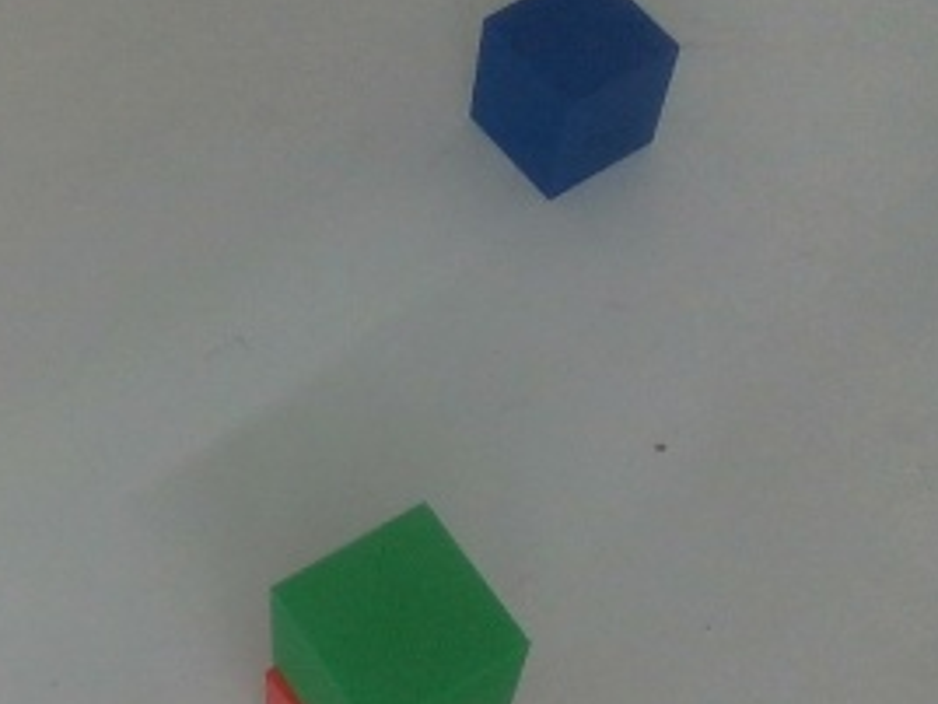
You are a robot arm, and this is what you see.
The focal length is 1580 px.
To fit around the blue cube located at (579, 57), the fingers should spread 7.1 cm.
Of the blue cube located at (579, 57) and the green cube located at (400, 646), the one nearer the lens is the green cube.
